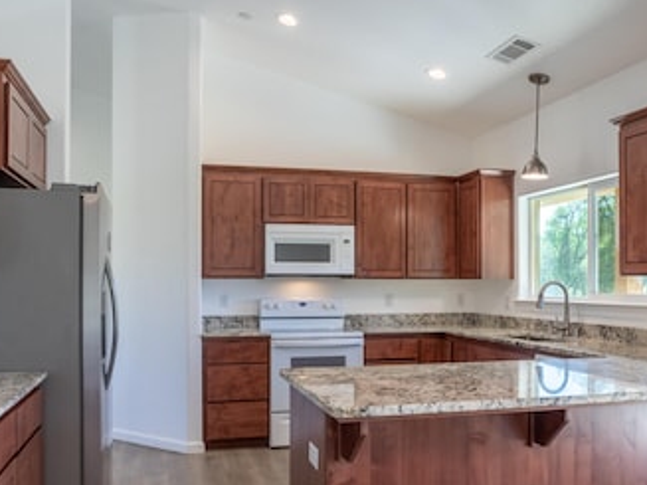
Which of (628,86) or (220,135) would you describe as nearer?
(628,86)

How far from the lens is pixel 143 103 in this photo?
16.2 feet

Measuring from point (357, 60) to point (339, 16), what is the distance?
73cm

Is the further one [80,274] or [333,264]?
[333,264]

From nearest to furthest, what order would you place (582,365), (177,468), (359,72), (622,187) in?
(582,365)
(622,187)
(177,468)
(359,72)

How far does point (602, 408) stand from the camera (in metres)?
2.35

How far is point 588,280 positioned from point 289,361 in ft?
7.59

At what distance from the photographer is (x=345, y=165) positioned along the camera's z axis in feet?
19.1

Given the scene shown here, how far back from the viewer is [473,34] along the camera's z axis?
398 cm

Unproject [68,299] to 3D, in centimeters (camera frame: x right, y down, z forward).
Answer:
(-115, 26, 274)

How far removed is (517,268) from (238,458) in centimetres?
278

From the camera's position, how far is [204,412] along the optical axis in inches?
185

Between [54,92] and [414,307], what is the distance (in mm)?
3626

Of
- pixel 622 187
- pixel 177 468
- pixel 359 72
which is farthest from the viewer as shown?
pixel 359 72

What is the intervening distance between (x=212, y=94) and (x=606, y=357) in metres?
3.90

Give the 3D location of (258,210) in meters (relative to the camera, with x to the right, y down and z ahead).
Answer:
(-0.55, -0.25, 5.17)

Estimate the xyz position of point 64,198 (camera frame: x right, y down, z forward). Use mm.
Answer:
(-1173, -190, 2793)

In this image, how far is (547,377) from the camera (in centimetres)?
241

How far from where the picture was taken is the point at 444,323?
5.77 metres

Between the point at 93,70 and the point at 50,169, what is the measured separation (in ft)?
9.56

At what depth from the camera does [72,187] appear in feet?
9.76

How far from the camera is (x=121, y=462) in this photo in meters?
4.35

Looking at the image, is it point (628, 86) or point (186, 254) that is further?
point (186, 254)
